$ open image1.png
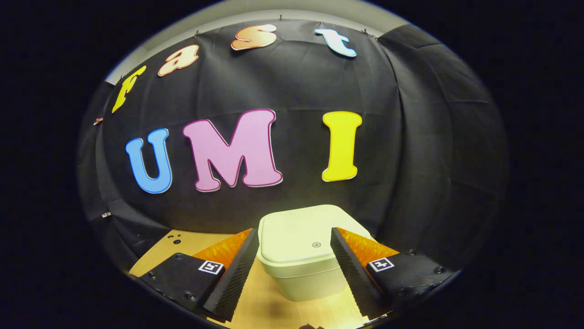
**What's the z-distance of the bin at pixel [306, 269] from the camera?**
192 millimetres

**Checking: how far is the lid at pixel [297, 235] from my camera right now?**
261 millimetres

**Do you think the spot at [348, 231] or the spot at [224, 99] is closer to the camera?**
the spot at [348, 231]

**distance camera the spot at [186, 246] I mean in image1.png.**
511 millimetres

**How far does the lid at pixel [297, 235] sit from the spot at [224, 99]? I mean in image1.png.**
518 millimetres

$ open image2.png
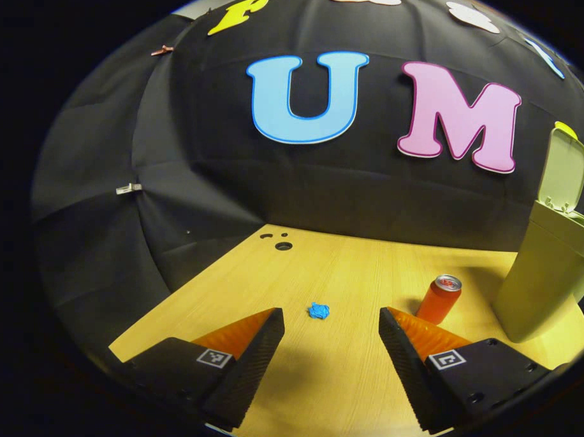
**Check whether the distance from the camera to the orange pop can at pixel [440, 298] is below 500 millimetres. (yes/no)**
yes

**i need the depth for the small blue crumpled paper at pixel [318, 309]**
353 millimetres

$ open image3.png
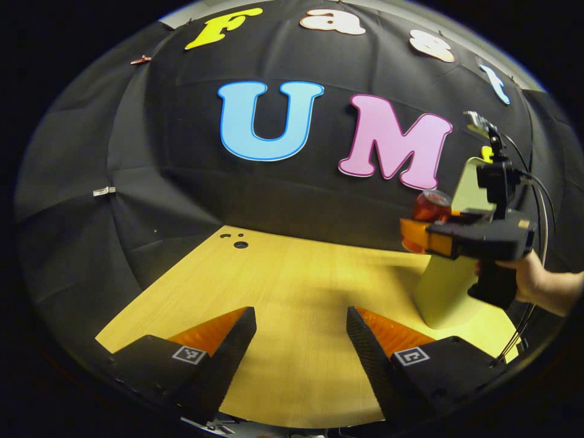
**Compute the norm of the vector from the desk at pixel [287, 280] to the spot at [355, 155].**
476 millimetres

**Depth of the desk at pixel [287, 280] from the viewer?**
536 millimetres

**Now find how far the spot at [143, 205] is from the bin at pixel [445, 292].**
1031 millimetres

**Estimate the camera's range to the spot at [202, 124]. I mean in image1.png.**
434 millimetres

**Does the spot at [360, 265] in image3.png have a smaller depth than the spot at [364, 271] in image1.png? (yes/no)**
no

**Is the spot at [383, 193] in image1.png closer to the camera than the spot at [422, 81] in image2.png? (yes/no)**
no

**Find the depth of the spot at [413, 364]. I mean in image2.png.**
62 millimetres

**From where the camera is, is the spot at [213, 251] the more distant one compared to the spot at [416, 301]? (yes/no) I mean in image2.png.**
yes

